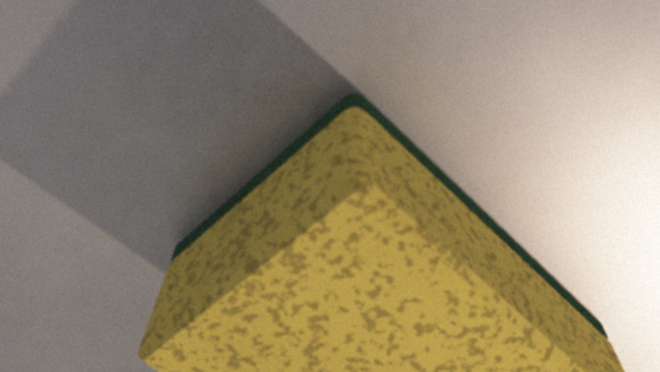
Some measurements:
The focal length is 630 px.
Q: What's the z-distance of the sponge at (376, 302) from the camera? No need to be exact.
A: 123 millimetres
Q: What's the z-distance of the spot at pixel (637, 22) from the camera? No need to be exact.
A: 130 millimetres
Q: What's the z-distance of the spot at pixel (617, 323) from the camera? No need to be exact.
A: 177 millimetres
